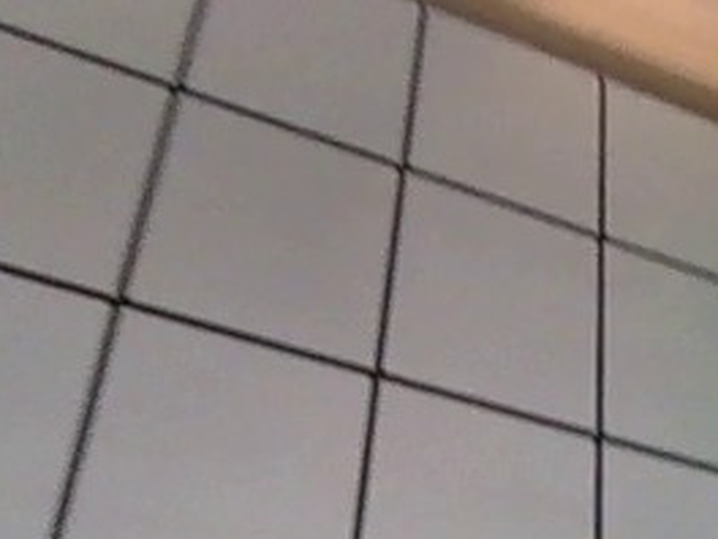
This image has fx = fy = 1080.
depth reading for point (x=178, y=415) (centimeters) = 37.7
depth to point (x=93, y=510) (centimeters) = 35.1
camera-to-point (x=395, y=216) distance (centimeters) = 45.2
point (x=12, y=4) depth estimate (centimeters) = 43.2
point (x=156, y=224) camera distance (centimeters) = 40.9
